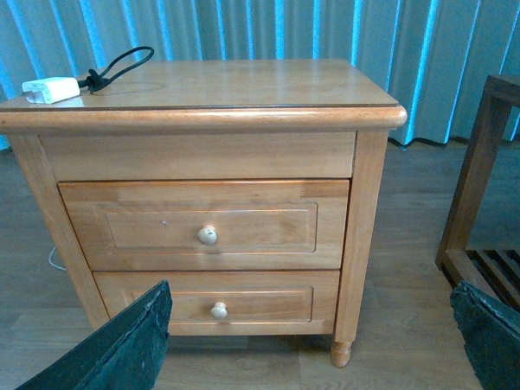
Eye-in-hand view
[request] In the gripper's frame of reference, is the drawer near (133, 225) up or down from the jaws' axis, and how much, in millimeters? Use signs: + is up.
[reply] -181
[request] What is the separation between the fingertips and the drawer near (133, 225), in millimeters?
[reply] 421
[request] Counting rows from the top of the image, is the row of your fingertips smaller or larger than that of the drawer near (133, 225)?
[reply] larger
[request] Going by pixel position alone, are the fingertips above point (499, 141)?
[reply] no
